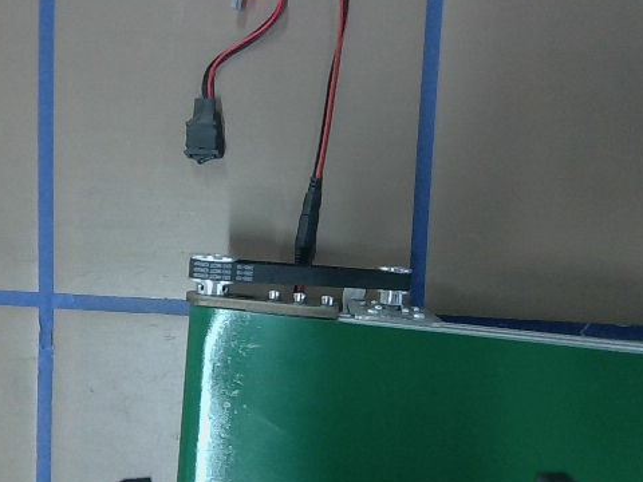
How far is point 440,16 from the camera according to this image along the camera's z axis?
1.264ft

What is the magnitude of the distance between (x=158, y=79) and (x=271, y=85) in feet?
0.239

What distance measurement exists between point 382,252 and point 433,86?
106 mm

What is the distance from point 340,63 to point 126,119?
14.1 centimetres

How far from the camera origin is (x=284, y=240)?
0.395m

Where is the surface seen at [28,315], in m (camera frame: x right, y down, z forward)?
(-0.196, 0.050, 0.406)

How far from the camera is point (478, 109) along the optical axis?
0.386 m

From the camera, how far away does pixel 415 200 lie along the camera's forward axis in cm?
39.0

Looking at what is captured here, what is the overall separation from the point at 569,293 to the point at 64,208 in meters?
0.325

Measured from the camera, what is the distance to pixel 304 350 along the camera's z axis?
1.013 ft

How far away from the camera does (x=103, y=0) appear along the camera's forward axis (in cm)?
39.7

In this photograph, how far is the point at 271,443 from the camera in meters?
0.304

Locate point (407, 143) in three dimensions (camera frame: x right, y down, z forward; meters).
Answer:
(0.053, -0.060, 0.389)

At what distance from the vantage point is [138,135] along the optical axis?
399 mm

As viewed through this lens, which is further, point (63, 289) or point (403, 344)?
point (63, 289)

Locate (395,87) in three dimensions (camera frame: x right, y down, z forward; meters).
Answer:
(0.045, -0.094, 0.388)

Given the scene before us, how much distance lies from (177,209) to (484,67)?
209 mm

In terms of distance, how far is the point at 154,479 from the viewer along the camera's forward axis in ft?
1.329

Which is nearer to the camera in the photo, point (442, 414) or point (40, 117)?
point (442, 414)

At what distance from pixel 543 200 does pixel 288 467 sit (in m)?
0.220
